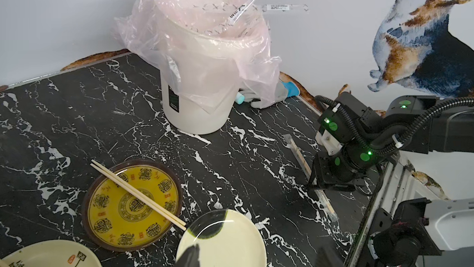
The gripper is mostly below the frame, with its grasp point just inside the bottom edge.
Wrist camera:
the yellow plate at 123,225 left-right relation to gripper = left
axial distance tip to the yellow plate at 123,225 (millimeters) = 198
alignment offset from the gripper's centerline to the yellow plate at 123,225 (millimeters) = left 218; down 204
